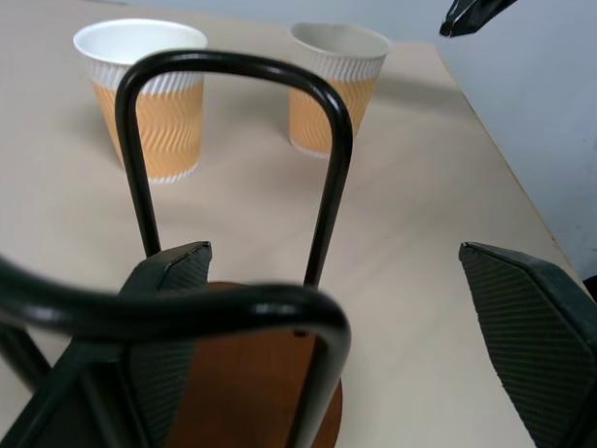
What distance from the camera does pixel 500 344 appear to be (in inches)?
3.25

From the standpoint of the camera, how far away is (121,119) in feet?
0.335

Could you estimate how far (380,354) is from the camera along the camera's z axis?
181 mm

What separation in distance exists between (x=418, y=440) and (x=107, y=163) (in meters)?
0.248

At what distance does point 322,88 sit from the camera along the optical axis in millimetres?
95

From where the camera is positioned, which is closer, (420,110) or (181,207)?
(181,207)

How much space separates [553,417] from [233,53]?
0.103 meters

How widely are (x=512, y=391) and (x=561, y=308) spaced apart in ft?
0.080

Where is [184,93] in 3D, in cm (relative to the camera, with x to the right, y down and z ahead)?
(-6.6, -7.5, 22.0)

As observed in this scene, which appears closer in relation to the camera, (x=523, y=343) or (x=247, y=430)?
(x=523, y=343)

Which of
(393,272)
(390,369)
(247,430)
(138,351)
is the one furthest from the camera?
(393,272)

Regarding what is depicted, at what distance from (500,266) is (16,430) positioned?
9.0 cm

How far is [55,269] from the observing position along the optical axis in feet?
0.635

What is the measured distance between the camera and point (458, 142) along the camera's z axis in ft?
1.141

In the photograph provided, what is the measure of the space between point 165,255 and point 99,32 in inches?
8.11

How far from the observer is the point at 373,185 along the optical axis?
28.4cm

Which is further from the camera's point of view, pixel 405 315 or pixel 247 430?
pixel 405 315

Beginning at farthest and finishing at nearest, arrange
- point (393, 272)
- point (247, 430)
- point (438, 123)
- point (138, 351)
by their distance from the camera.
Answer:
point (438, 123) → point (393, 272) → point (247, 430) → point (138, 351)

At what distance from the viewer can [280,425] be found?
0.465ft

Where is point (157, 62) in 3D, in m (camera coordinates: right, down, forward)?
(-0.036, -0.041, 0.096)

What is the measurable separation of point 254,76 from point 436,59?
487mm

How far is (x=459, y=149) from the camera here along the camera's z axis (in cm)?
33.9

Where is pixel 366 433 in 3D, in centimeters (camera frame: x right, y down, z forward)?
(2.7, 8.5, 15.3)
